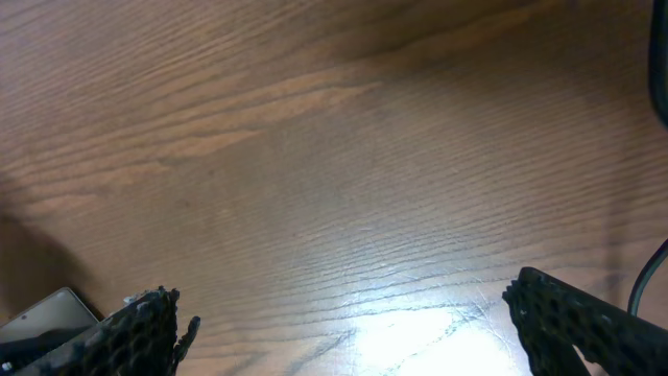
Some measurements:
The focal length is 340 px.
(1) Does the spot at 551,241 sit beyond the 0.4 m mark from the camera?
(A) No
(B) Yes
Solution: A
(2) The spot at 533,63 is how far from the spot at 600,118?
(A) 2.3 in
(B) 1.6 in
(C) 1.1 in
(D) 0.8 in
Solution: A
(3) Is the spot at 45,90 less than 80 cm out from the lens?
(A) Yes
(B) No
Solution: A
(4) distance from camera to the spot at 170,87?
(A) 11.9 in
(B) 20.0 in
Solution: A
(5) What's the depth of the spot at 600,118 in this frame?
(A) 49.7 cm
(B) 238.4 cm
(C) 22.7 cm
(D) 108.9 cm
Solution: C
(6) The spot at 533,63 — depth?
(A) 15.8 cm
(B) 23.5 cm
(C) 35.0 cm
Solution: B
